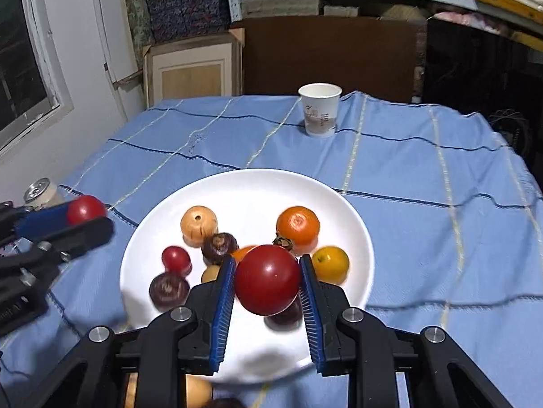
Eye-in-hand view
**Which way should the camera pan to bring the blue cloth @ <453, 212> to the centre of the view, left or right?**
Right.

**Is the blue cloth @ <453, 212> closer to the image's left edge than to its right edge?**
No.

